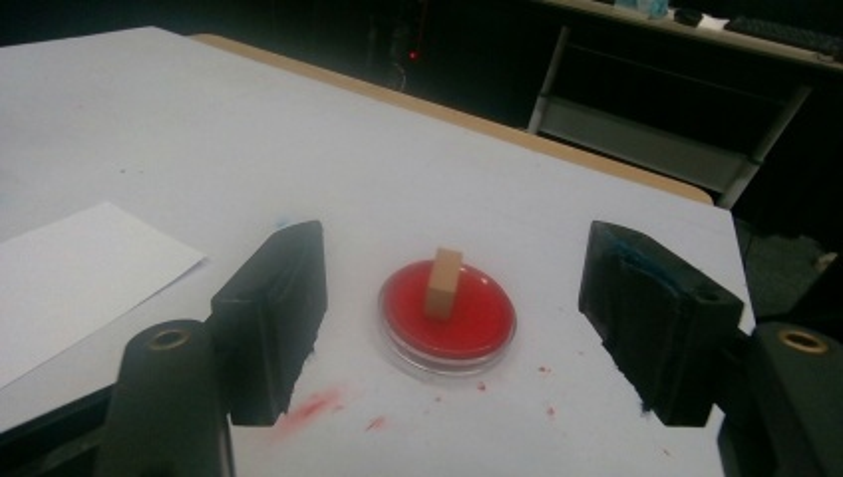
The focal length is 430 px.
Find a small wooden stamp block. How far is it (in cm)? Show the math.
Location: (444, 285)
Endpoints: (434, 319), (450, 249)
Apparent size = sqrt((450 - 434)^2 + (319 - 249)^2) = 72 px
Actual size ≈ 4.1 cm
Distance from the camera = focal length * actual size / apparent size = 430 * 4.1 / 72 = 24.5 cm
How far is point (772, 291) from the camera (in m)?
1.470
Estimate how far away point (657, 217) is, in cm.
39.6
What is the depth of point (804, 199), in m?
1.504
